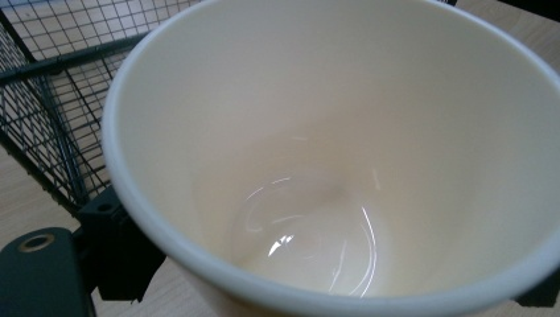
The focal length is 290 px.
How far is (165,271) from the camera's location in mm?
154

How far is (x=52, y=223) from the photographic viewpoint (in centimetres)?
16.9

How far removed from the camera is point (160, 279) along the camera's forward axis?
0.495 ft

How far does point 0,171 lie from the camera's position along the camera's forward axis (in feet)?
0.628

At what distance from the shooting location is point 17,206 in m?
0.175

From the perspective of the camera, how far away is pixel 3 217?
0.170 m

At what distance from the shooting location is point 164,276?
152 millimetres
